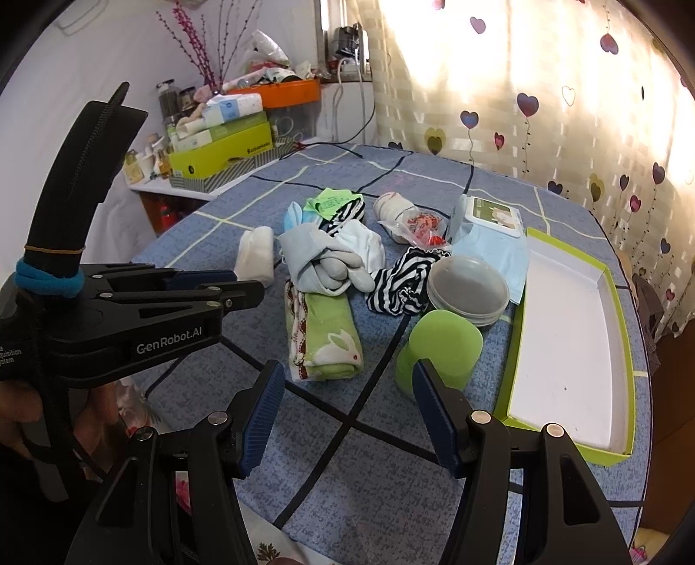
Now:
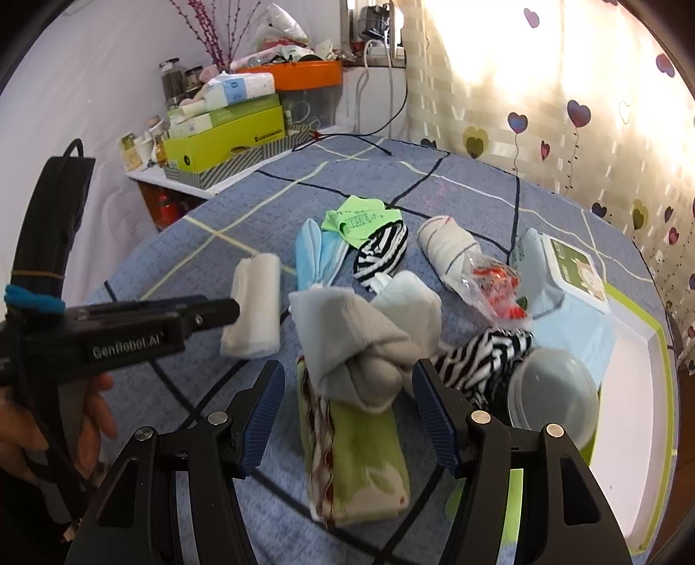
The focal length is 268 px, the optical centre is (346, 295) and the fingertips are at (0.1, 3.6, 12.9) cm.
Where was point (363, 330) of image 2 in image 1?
[322, 241]
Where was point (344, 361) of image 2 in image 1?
[310, 260]
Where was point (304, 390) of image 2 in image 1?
[288, 294]
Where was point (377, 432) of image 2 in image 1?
[336, 314]
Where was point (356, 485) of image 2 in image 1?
[321, 343]
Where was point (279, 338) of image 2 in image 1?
[273, 275]
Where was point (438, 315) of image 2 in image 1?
[379, 246]
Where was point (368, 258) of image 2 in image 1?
[335, 223]
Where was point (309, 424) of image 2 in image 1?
[291, 310]
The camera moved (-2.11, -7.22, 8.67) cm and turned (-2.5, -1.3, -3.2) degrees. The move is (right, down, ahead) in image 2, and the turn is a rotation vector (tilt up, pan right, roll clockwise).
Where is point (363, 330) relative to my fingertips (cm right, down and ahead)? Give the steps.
In image 1: (322, 241)
Lens distortion: small
Without the rotation = (322, 241) rotated by (2.5, 1.3, 3.2) degrees = (331, 228)
Shift in y = 228 - 330 = -102 px
Pixels from centre = 228 - 295 = -67 px
Depth = (focal length * move down - pixels from centre * move ahead) / shift = (268 * (-7.22) - (-67) * 8.67) / (-102) = (-1934.96 - (-580.89)) / (-102) = -1354.07 / (-102) = 13.3 cm
Right of the camera = (x - centre x) * depth / focal length = (363 - 346) * 13.3 / 268 = 0.8 cm
Down from the camera = (y - centre y) * depth / focal length = (330 - 295) * 13.3 / 268 = 1.7 cm
From the fingertips = (right, down, depth) - fingertips = (0.8, 1.7, 13.3) - (0.1, 3.6, 12.9) = (0.7, -1.9, 0.4) cm
Between the fingers? maybe
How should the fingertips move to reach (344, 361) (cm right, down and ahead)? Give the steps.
In image 1: (310, 260)
Lens distortion: small
Without the rotation = (310, 260) rotated by (2.5, 1.3, 3.2) degrees = (318, 246)
Shift in y = 246 - 361 = -115 px
Pixels from centre = 246 - 295 = -49 px
Depth = (focal length * move down - pixels from centre * move ahead) / shift = (268 * (-7.22) - (-49) * 8.67) / (-115) = (-1934.96 - (-424.83)) / (-115) = -1510.13 / (-115) = 13.1 cm
Right of the camera = (x - centre x) * depth / focal length = (344 - 346) * 13.1 / 268 = -0.1 cm
Down from the camera = (y - centre y) * depth / focal length = (361 - 295) * 13.1 / 268 = 3.2 cm
From the fingertips = (right, down, depth) - fingertips = (-0.1, 3.2, 13.1) - (0.1, 3.6, 12.9) = (-0.2, -0.4, 0.2) cm
Between the fingers? yes
